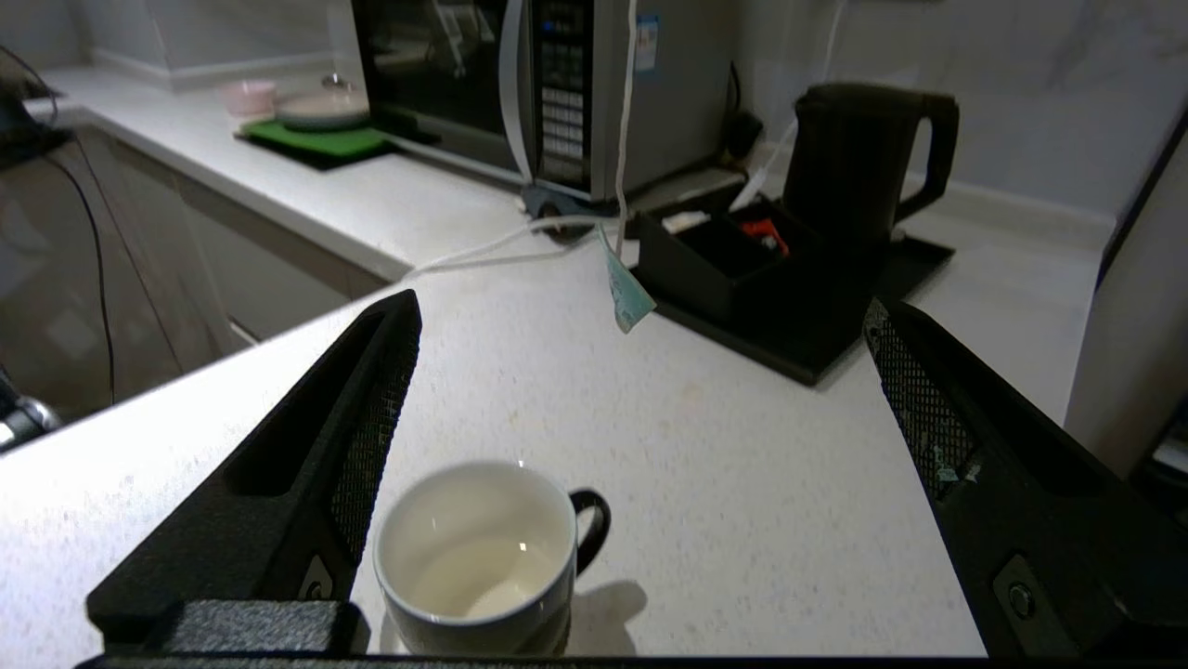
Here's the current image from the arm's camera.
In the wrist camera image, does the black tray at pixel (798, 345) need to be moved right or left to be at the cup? left
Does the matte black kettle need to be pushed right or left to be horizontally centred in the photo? left
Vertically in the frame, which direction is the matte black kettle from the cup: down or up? up
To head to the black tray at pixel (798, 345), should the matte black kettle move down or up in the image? down
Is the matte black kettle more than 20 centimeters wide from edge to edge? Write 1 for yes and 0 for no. 0
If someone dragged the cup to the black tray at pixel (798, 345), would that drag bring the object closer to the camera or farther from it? farther
